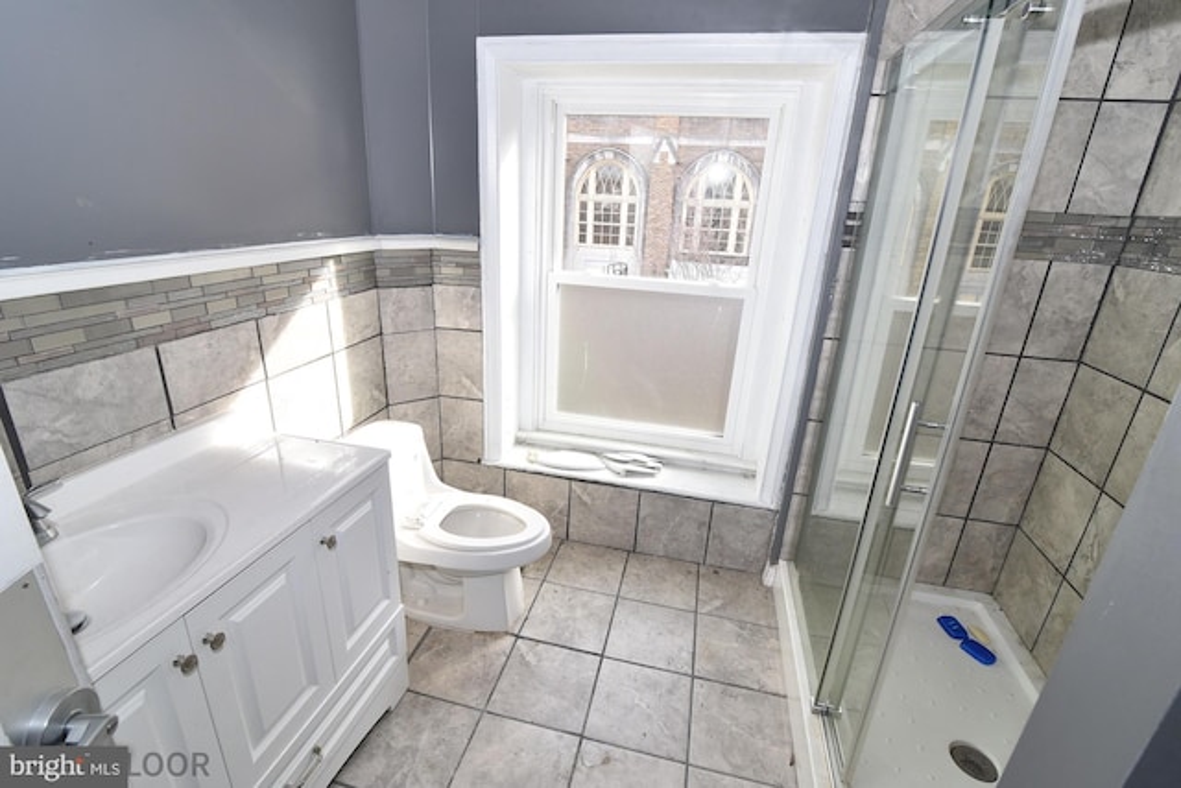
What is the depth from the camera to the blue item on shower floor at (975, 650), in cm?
182.1
